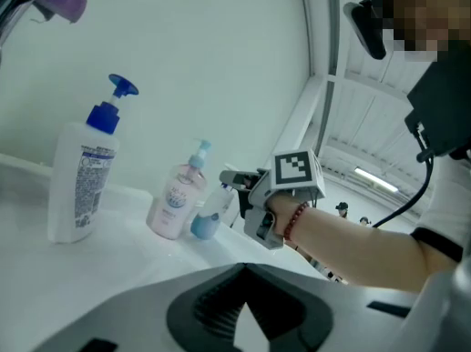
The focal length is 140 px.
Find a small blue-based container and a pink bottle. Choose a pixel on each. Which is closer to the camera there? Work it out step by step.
Small blue-based container: at (204, 222), depth ≈ 28.0 cm
Pink bottle: at (175, 203), depth ≈ 22.1 cm
Compare the depths: 22.1 < 28.0
Answer: pink bottle
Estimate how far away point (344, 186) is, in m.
3.360
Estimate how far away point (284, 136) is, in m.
1.232
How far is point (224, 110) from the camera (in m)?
0.554
